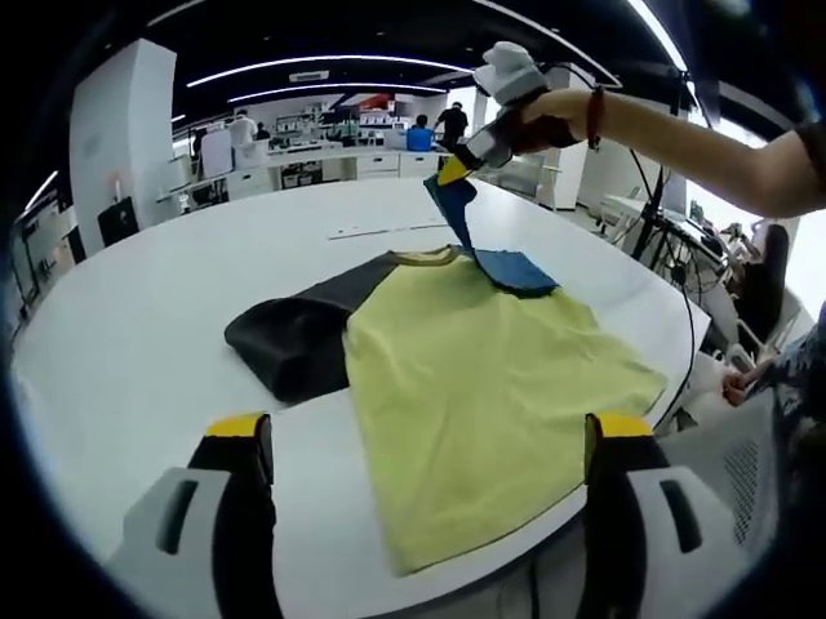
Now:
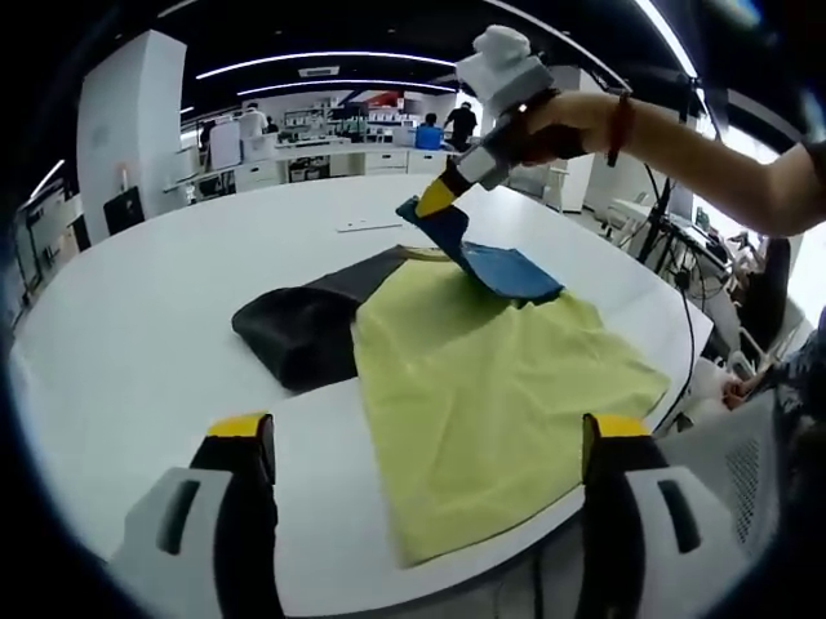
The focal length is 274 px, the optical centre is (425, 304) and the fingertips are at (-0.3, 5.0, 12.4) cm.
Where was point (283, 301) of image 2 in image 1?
[273, 312]
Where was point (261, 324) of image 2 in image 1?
[253, 336]
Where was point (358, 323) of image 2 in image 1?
[349, 332]
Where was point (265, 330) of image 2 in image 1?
[257, 343]
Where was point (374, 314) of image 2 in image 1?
[366, 322]
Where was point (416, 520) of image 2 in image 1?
[409, 529]
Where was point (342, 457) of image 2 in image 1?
[336, 467]
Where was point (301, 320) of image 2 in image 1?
[292, 332]
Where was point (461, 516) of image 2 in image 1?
[454, 525]
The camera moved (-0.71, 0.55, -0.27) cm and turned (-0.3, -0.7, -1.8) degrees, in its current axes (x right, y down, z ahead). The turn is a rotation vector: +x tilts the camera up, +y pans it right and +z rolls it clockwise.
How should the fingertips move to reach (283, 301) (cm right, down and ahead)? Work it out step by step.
Match in image 1: (273, 312)
Lens distortion: too large to triangulate
Depth: about 29.7 cm
Right of the camera: about -17.1 cm
Down from the camera: about -0.4 cm
Offset = (right, down, depth) - fingertips = (-17.1, -0.4, 29.7) - (-0.3, 5.0, 12.4) = (-16.8, -5.4, 17.3) cm
Between the fingers? no
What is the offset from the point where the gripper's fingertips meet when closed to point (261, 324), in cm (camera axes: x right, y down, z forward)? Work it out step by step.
Match in image 1: (253, 336)
Lens distortion: too large to triangulate
Depth: about 26.9 cm
Right of the camera: about -18.6 cm
Down from the camera: about 2.3 cm
Offset = (right, down, depth) - fingertips = (-18.6, 2.3, 26.9) - (-0.3, 5.0, 12.4) = (-18.3, -2.7, 14.5) cm
Between the fingers? no
